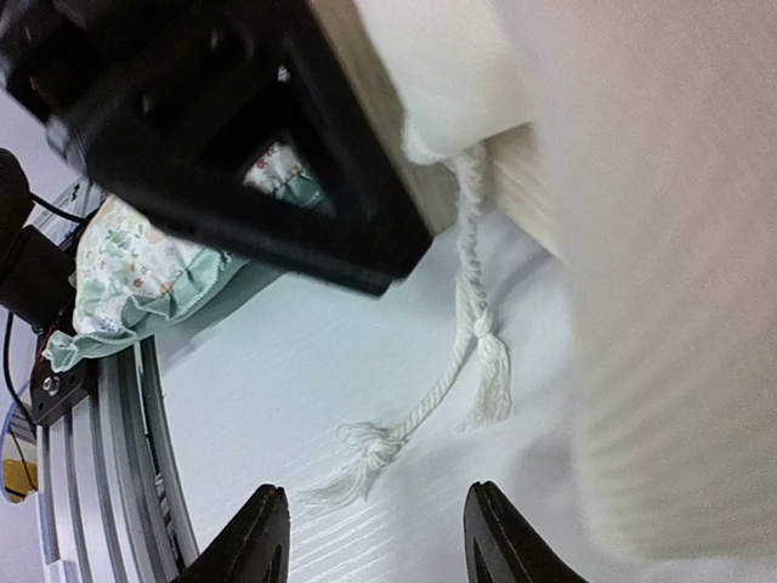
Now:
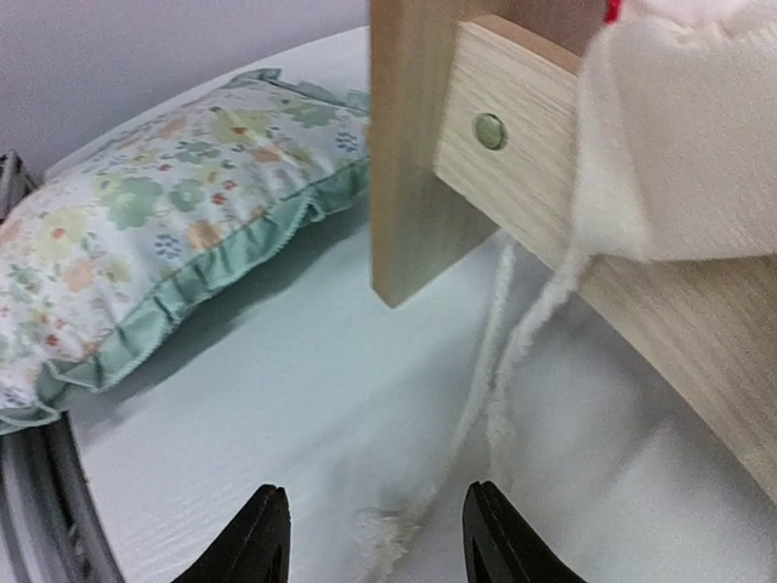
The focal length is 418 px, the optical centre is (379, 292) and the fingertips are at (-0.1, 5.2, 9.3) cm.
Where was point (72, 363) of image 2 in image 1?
[151, 298]
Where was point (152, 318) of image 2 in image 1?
[211, 260]
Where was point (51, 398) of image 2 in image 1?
[134, 324]
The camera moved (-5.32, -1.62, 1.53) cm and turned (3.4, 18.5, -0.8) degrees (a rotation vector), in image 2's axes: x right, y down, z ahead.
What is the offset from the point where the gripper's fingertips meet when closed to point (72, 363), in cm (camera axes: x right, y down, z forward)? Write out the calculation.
In image 1: (151, 298)
Lens distortion: too large to triangulate
Estimated depth ~ 13.1 cm
Right of the camera ~ -12.0 cm
Down from the camera ~ 2.8 cm
From the fingertips = (right, down, depth) - fingertips = (-12.0, 2.8, 13.1) - (-0.1, 5.2, 9.3) = (-11.9, -2.4, 3.8) cm
Between the fingers? no
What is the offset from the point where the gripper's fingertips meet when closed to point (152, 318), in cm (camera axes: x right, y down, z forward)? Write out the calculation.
In image 1: (211, 260)
Lens distortion: significant, but it mostly cancels in the depth
Without the rotation = (211, 260) rotated by (-3.4, -18.5, 0.8) degrees = (25, 277)
Shift in x = 25 - 152 = -127 px
Pixels from centre = 25 - 379 = -354 px
Depth = (focal length * move right - pixels from centre * move ahead) / shift = (418 * (-5.32) - (-354) * 1.53) / (-127) = (-2223.76 - (-541.62)) / (-127) = -1682.14 / (-127) = 13.2 cm
Right of the camera ~ -8.0 cm
Down from the camera ~ 0.9 cm
From the fingertips = (right, down, depth) - fingertips = (-8.0, 0.9, 13.2) - (-0.1, 5.2, 9.3) = (-7.9, -4.3, 3.9) cm
Between the fingers? no
